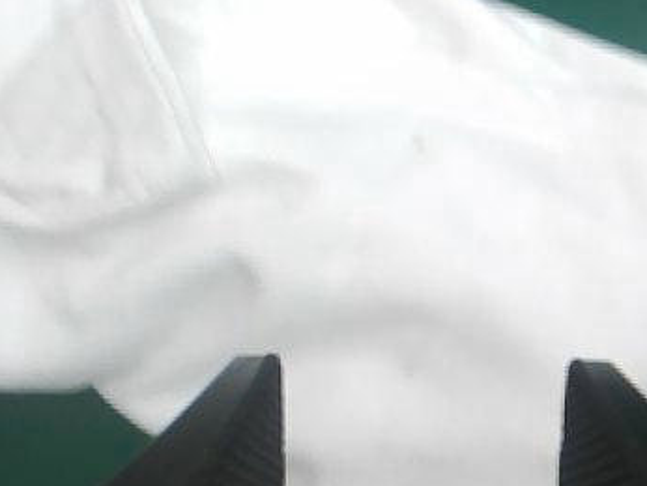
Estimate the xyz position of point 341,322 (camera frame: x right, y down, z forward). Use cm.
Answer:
(0.5, 2.4, 27.8)

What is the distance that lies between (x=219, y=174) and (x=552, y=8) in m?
0.11

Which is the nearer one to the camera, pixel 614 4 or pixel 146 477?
pixel 146 477

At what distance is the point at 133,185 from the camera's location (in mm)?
295

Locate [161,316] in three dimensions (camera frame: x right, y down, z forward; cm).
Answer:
(-4.9, 2.2, 29.3)

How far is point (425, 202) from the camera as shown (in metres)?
0.27

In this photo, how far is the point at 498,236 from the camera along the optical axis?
26.2 centimetres

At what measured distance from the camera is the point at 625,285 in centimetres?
24.9

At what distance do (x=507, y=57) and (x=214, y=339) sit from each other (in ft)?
0.41

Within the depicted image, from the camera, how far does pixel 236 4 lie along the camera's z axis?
0.29 meters

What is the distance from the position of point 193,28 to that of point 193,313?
8.9cm

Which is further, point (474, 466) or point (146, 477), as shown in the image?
point (474, 466)

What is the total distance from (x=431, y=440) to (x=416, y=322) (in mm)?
34

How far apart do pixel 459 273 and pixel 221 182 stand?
0.257 ft

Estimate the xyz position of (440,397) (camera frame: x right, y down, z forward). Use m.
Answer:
(0.034, 0.045, 0.268)

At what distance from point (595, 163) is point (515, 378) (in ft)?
0.21

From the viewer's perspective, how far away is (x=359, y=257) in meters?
0.27

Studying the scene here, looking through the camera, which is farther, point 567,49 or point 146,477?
point 567,49

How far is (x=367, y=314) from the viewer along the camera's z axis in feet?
0.90

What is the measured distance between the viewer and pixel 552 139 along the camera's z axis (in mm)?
261

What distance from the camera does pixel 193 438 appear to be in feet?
0.32
